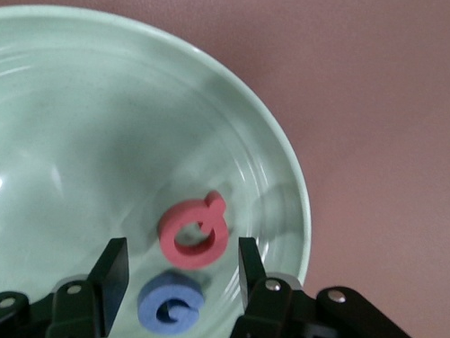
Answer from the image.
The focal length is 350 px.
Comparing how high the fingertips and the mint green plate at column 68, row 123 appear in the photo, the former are lower.
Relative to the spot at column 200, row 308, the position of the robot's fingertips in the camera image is higher.
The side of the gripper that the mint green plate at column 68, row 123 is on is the left.
